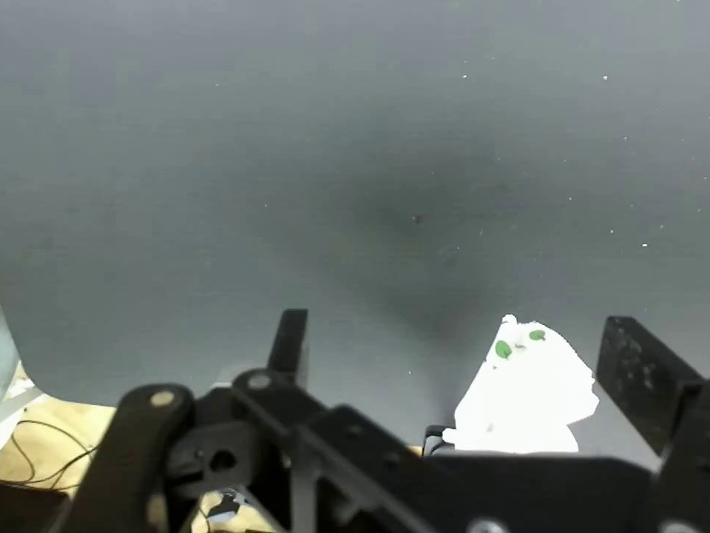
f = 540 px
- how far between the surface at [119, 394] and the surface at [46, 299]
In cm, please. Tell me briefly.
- The straight-line distance between the surface at [119, 394] and the surface at [46, 299] is 17.0 centimetres.
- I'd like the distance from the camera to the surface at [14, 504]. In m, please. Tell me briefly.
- In camera coordinates, the surface at [14, 504] has a depth of 2.142 metres.
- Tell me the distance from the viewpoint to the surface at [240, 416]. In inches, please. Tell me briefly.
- The surface at [240, 416] has a depth from the camera of 4.3 inches.
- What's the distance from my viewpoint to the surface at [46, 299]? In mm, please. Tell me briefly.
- From the viewpoint of this photo, the surface at [46, 299] is 708 millimetres away.
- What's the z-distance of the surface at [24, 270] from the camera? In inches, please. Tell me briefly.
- From the lens, the surface at [24, 270] is about 27.1 inches away.
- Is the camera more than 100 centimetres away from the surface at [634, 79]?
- no
